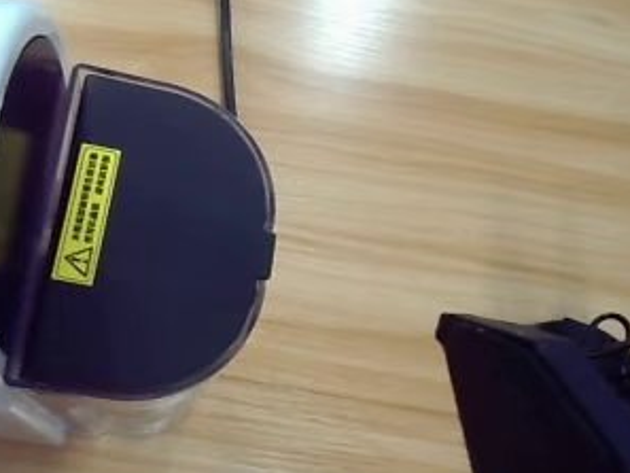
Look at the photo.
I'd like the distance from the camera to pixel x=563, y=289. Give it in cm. 42.6 cm.
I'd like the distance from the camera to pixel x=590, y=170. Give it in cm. 46.7 cm.
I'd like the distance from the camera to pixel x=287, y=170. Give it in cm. 40.8 cm.
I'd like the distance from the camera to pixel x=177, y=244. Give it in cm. 18.8 cm.
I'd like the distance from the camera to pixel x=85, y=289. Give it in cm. 17.5 cm.
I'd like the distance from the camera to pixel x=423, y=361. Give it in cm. 38.2 cm.
